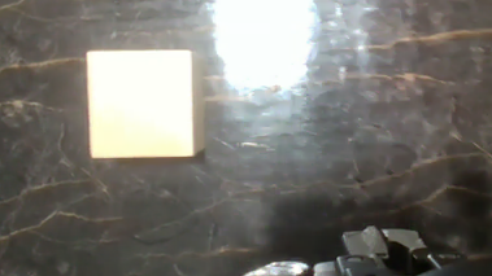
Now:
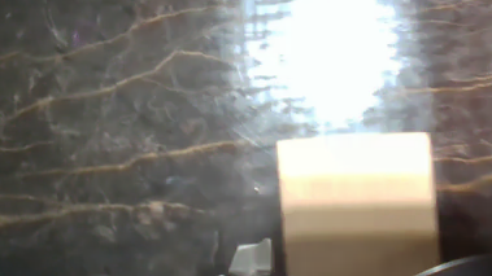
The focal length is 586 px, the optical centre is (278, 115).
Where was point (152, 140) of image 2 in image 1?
[16, 55]
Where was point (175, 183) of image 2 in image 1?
[34, 87]
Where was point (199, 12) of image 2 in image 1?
out of view
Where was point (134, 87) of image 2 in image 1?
[3, 14]
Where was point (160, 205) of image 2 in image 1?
[21, 103]
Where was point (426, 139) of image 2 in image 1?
[187, 54]
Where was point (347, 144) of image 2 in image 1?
[134, 56]
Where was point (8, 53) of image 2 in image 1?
out of view
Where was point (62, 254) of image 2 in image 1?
out of view
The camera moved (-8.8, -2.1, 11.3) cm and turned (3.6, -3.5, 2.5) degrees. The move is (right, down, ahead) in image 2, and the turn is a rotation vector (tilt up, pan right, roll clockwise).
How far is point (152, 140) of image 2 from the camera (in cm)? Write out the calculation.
Match in image 1: (16, 55)
Lens distortion: small
With the camera's turn undone = (16, 55) rotated by (-3.6, 3.5, -2.5) degrees = (57, 103)
Disparity in x = 57 − 152 = -95 px
Pixels from centre = 57 − 278 = -221 px
Depth = (focal length × move right − pixels from centre × move ahead) ÷ disparity = (586 × (-8.8) − (-221) × 11.3) ÷ (-95) = (-5156.8 − (-2497.3)) ÷ (-95) = -2659.5 ÷ (-95) = 28.0 cm
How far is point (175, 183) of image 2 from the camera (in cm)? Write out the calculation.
Match in image 1: (34, 87)
Lens distortion: small
With the camera's turn undone = (34, 87) rotated by (-3.6, 3.5, -2.5) degrees = (75, 134)
Disparity in x = 75 − 175 = -100 px
Pixels from centre = 75 − 278 = -203 px
Depth = (focal length × move right − pixels from centre × move ahead) ÷ disparity = (586 × (-8.8) − (-203) × 11.3) ÷ (-100) = (-5156.8 − (-2293.9)) ÷ (-100) = -2862.9 ÷ (-100) = 28.6 cm
